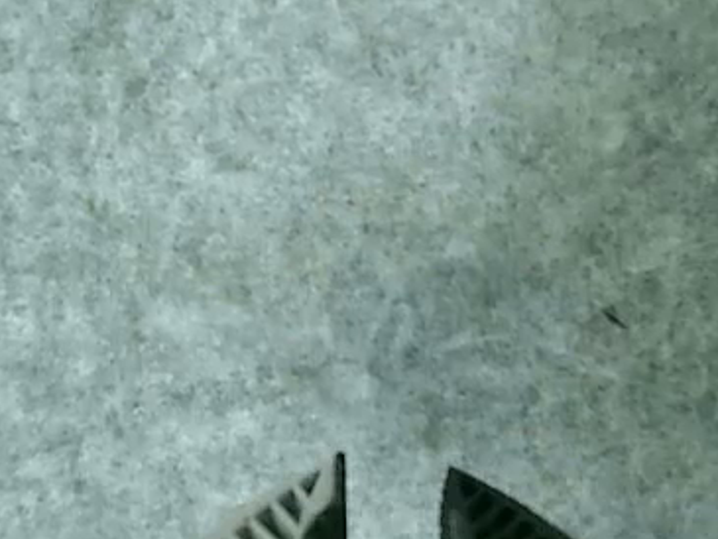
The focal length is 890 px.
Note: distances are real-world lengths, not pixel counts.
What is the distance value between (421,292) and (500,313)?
12mm

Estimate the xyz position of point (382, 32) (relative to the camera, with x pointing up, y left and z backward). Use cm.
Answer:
(3.3, -0.3, -12.6)

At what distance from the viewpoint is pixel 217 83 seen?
12.9 centimetres

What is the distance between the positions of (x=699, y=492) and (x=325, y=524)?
57 mm

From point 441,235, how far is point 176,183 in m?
0.038

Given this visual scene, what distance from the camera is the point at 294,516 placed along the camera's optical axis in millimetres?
106

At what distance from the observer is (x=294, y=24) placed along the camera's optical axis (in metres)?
0.128

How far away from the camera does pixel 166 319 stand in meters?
0.132

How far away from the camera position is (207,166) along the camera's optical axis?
130mm

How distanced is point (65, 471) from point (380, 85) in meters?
0.073

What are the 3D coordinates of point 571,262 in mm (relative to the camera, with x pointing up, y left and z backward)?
(1, -30, -125)

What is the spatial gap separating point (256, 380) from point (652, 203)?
0.202 ft

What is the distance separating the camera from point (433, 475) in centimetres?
12.8

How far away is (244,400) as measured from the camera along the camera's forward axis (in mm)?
130

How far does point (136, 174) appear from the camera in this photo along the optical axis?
0.131 m

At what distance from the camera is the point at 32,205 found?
0.437 feet

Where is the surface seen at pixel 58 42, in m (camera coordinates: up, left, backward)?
(0.031, 0.042, -0.132)
